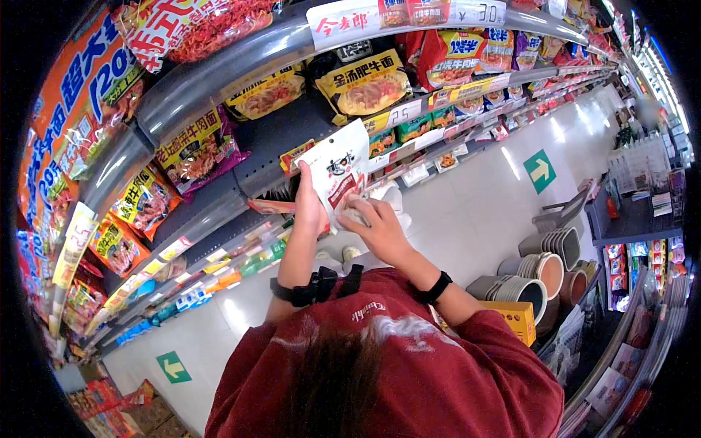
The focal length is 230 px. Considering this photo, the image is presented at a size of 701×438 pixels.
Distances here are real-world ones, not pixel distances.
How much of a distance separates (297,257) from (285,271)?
0.099ft

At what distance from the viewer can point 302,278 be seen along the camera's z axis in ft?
1.061

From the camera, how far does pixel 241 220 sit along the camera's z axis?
597mm

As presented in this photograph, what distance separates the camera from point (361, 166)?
1.272 feet

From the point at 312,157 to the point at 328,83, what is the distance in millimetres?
133

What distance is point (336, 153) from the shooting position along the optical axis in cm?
33.0

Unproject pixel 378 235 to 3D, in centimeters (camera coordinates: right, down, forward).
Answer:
(3.4, 3.0, 36.7)

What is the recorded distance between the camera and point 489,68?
398 millimetres

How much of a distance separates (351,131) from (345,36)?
0.588 ft

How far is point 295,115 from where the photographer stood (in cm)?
37.7

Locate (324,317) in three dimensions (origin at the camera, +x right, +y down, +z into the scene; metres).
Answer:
(-0.048, 0.144, 0.297)

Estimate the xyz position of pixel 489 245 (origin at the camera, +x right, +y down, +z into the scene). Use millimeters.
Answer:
(919, 198, 1370)

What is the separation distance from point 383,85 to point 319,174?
0.646 ft

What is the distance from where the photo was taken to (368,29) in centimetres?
16.1

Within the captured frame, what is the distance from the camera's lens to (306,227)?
307 millimetres

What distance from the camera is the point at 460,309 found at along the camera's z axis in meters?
0.330

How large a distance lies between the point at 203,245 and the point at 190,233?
0.270m
